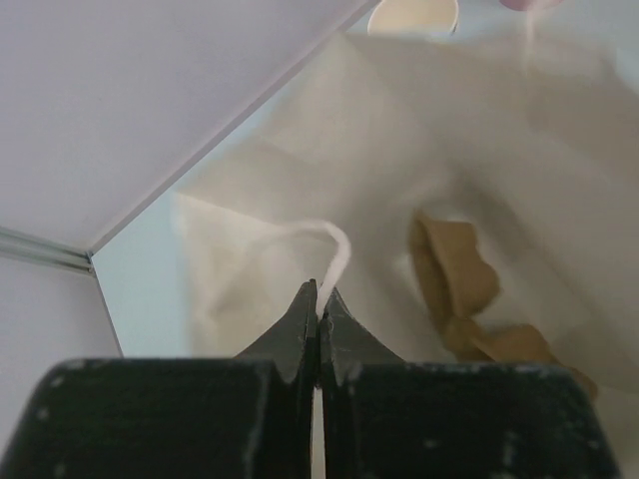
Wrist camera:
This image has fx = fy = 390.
- What is the distance between the surface at (287, 99) and the surface at (236, 296), measured point to point? Reply in plain English.
- It's about 318mm.
- Depth reading at the surface at (101, 187)? Reply in plain English.
- Roughly 616mm from the viewpoint.
- Estimate the camera's range to the surface at (209, 254). Reply in plain English.
- Somewhere near 577mm.
- I need to know if the surface at (169, 31) is closer than 630mm to the camera.
- Yep
- The surface at (101, 187) from the surface at (209, 254), distance? Reply in plain English.
- Straight line: 217mm.
- How far away from the viewer does the surface at (184, 60) sit? Reply in plain English.
- The camera is 536mm from the surface at (184, 60).
- distance camera the surface at (287, 99)
Reply in plain English.
- It's 616mm away.
- Estimate how far from the lens the surface at (236, 296) is. Reply in plain English.
- The depth is 540mm.
